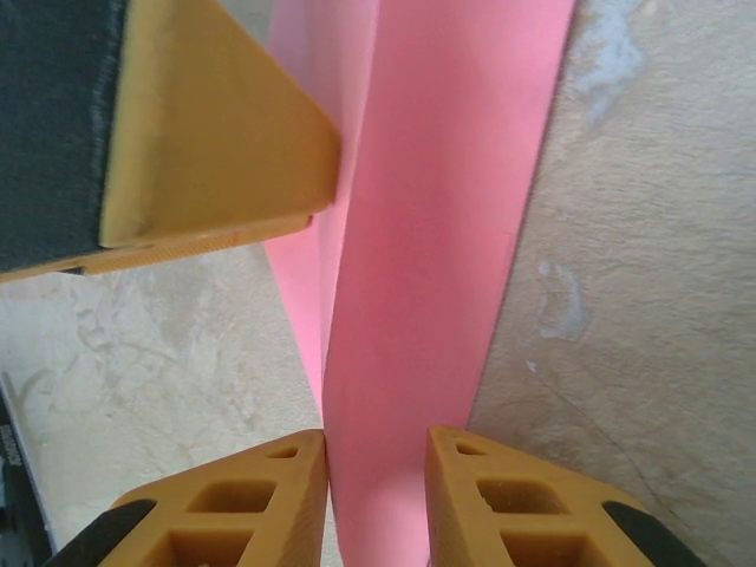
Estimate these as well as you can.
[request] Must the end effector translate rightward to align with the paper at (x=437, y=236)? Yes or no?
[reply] yes
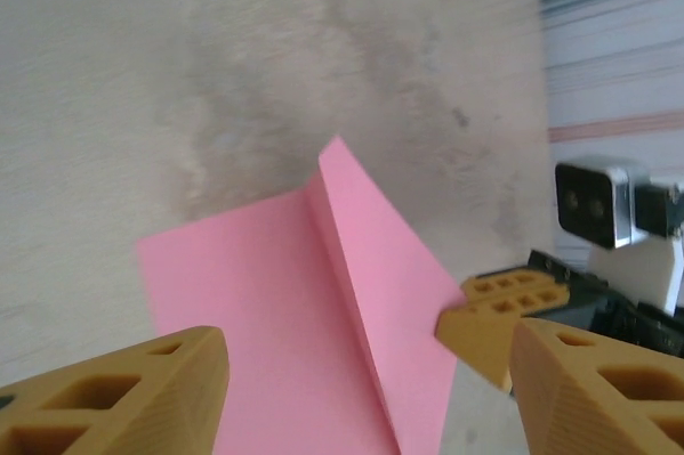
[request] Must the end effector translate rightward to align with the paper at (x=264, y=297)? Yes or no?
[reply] no
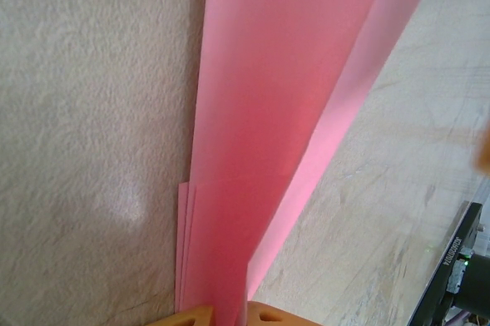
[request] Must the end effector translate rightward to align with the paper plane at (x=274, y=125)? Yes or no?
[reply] yes
